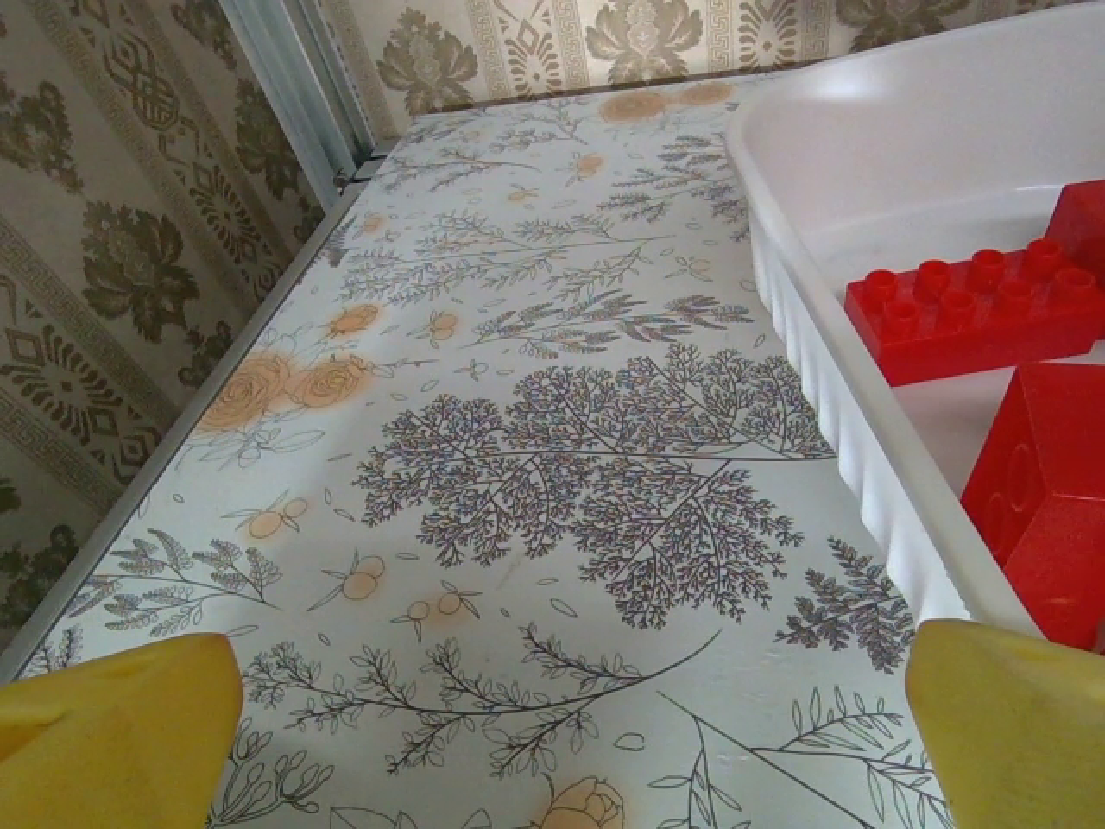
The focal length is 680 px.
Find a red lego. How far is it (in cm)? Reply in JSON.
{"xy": [995, 310], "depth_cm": 19.5}
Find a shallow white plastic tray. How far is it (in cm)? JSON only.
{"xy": [929, 147], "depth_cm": 24.1}
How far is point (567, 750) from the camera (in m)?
0.157
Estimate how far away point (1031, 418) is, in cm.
11.7
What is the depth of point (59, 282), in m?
0.297
